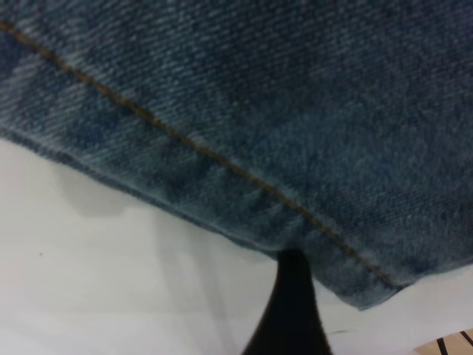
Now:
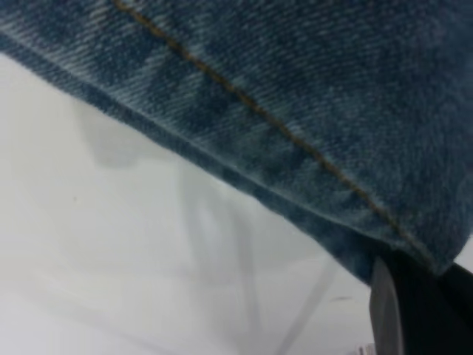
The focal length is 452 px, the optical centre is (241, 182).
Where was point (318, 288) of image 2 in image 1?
hidden
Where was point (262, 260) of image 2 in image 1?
[252, 297]
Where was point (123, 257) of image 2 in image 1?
[102, 300]
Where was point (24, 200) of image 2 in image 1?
out of view
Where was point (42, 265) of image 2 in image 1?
[16, 312]
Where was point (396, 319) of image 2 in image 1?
on the gripper
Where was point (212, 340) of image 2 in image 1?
out of view
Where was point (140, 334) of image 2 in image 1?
out of view
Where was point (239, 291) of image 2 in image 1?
[230, 326]
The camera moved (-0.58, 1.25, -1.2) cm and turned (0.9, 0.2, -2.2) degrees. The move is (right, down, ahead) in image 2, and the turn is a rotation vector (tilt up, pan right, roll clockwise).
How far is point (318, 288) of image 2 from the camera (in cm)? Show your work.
Same point in image 1: hidden, so can't triangulate
Estimated depth ≈ 17.8 cm
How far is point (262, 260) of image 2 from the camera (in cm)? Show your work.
Same point in image 1: (252, 297)
Lens distortion: small
Without the rotation = (252, 297) rotated by (-0.9, -0.2, 2.2) degrees = (246, 305)
Parallax in y = 305 - 260 = 45 px
Pixels from centre = 305 - 182 = 123 px
Depth = (focal length * move down - pixels from centre * move ahead) / parallax = (452 * 1.25 - 123 * (-1.2)) / 45 = (565 - (-147.6)) / 45 = 712.6 / 45 = 15.8 cm
